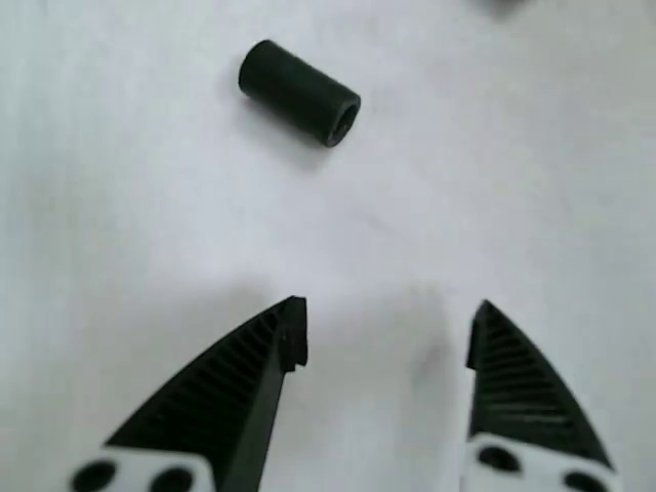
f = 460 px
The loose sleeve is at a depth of 13.3 cm.
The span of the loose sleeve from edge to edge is 1.5 cm.
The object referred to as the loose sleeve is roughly 3.7 cm long.
